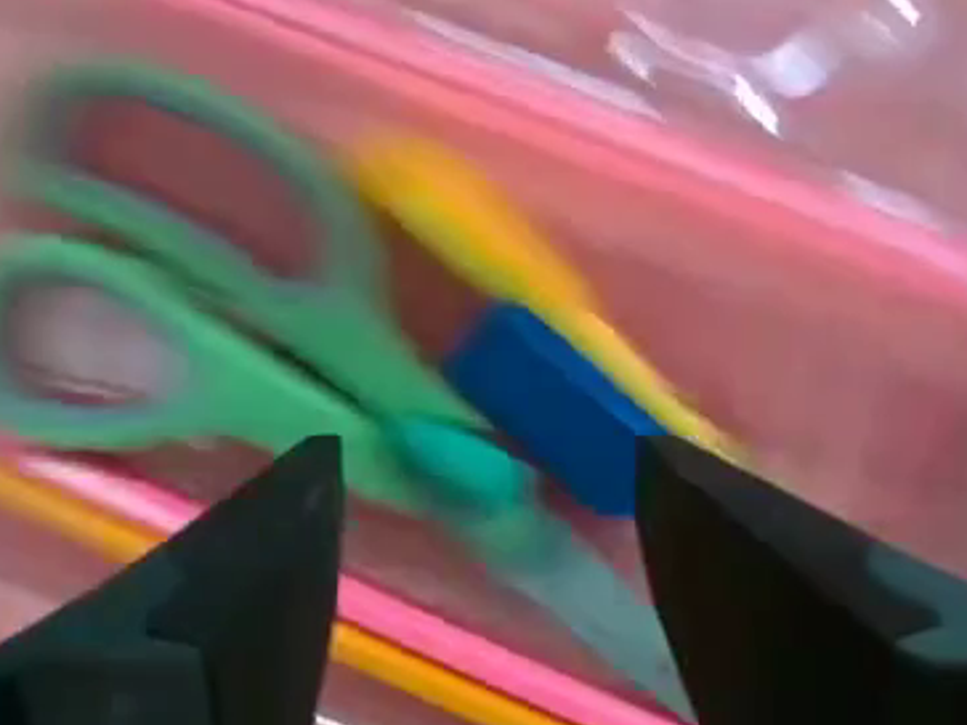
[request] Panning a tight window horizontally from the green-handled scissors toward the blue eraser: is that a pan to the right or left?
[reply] right
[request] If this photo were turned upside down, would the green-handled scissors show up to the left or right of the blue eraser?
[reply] right
